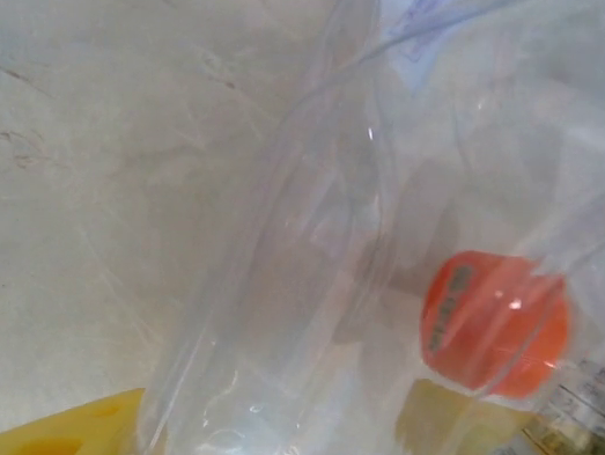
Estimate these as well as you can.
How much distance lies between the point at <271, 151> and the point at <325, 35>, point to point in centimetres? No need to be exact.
Roughly 3 cm.

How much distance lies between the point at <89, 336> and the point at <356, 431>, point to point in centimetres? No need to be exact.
Roughly 8 cm.

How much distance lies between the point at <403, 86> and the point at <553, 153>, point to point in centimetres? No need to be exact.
Roughly 5 cm.

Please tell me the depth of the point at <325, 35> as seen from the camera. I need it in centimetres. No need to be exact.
Roughly 12 cm.

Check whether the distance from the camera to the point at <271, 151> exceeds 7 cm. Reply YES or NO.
YES.

